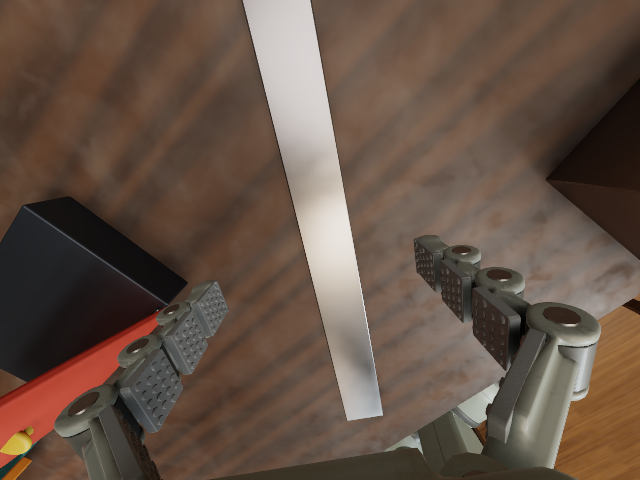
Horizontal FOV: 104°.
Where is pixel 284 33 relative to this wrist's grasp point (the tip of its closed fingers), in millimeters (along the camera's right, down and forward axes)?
(-25, -175, 37)

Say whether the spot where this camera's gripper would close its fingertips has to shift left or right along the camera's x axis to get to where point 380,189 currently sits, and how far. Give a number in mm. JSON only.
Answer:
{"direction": "right", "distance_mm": 58}

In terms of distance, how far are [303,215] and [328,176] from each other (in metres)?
0.043

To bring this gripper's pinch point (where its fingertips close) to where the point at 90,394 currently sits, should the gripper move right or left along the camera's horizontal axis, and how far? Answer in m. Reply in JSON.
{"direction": "left", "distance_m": 0.072}

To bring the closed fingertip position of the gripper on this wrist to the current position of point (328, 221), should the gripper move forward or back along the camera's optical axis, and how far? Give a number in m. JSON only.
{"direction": "forward", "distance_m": 0.088}

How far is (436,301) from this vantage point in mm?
272

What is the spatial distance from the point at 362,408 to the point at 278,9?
422mm

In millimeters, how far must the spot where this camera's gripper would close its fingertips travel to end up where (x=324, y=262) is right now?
103

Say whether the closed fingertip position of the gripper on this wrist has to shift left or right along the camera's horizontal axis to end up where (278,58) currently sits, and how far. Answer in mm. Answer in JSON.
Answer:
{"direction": "left", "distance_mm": 30}

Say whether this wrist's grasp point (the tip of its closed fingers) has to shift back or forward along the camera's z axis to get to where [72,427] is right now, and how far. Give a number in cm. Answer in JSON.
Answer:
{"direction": "back", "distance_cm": 7.7}

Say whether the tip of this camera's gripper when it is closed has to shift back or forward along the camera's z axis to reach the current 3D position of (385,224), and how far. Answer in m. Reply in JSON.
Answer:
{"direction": "forward", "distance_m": 0.093}

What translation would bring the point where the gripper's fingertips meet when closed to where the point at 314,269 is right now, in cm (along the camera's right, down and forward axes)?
(-0.4, 0.9, 10.5)

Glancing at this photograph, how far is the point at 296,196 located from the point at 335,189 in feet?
0.119

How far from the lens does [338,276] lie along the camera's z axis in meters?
0.257

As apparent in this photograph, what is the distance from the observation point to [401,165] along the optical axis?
0.222m

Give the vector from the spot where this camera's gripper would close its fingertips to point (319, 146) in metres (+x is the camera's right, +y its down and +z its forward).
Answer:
(0.001, -0.101, 0.065)

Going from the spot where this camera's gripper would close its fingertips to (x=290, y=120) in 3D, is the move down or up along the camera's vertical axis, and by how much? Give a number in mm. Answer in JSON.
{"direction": "up", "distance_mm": 120}

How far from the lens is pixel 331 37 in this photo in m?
0.189

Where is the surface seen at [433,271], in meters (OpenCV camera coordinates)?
(0.056, 0.016, 0.122)

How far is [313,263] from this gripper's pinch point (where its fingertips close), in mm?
103
